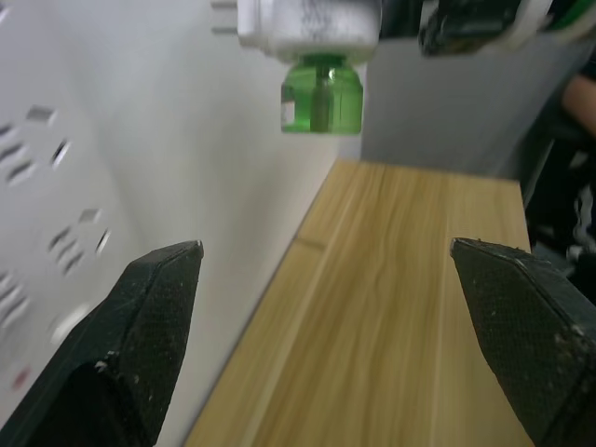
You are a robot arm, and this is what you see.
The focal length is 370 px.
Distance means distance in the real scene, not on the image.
Prompt: Measure point x=318, y=310 to point x=247, y=316, straight line.
Response: 3 inches

Prompt: I need to know: is point x=247, y=316 over 9 inches from the camera?
Response: yes

Prompt: Is the separation between point x=209, y=409 and the camera under 20 inches?
Response: yes

Prompt: Point x=51, y=228 — depth?
Response: 6 inches

